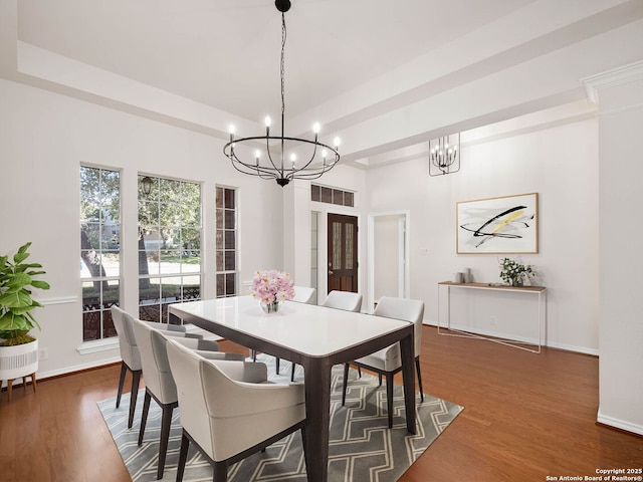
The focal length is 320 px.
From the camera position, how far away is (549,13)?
7.54 ft

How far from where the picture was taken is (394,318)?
2.62m

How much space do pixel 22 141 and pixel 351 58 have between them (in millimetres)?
3207

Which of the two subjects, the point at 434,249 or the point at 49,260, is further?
the point at 434,249

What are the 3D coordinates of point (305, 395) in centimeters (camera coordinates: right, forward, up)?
(-8, 169, -81)

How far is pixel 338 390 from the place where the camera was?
298cm

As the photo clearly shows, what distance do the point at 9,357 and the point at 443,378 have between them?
3927mm

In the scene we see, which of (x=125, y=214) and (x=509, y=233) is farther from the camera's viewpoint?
(x=509, y=233)

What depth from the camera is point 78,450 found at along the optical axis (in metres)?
2.11

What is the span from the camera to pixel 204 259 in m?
4.37

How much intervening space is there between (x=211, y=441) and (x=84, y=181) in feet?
10.9

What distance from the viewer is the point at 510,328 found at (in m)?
4.53

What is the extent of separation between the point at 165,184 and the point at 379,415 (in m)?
3.59

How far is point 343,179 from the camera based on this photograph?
19.7 ft

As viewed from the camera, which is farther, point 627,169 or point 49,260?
point 49,260

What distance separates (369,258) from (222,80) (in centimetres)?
408

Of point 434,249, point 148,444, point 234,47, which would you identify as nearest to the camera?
point 148,444

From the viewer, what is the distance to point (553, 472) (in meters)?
1.88

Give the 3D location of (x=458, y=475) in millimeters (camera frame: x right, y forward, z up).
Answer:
(799, 1879, -1367)

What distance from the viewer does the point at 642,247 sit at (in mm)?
2221

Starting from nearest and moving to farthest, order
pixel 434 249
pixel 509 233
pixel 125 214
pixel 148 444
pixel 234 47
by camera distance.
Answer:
pixel 148 444 < pixel 234 47 < pixel 125 214 < pixel 509 233 < pixel 434 249

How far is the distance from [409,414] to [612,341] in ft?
5.14

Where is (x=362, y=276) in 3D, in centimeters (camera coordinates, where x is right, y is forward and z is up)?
(80, 632, -70)
